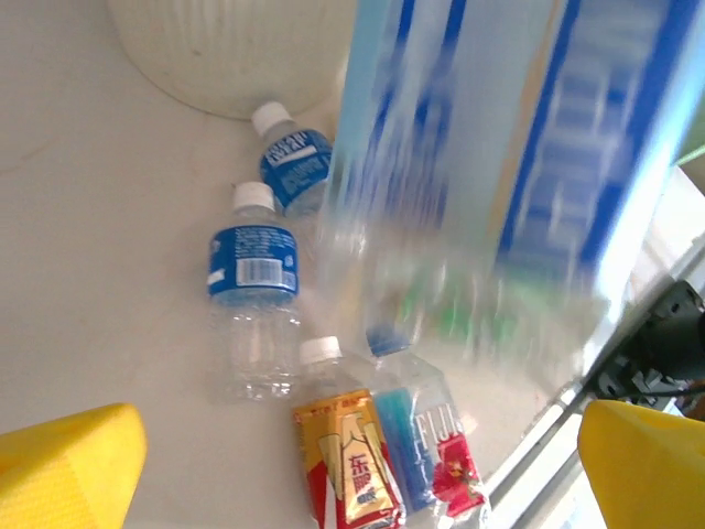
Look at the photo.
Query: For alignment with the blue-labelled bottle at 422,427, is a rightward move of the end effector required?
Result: Yep
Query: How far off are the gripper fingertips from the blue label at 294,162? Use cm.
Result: 26.6 centimetres
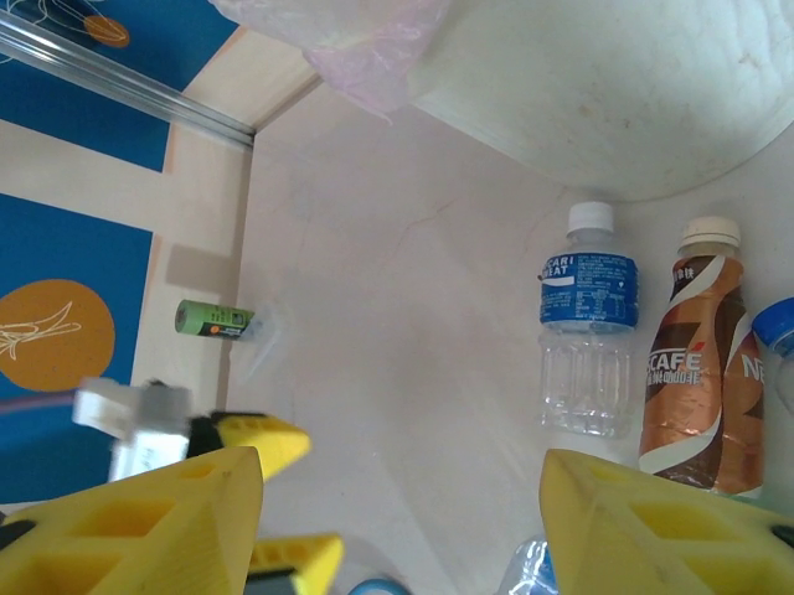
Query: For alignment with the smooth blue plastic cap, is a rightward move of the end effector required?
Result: Yep
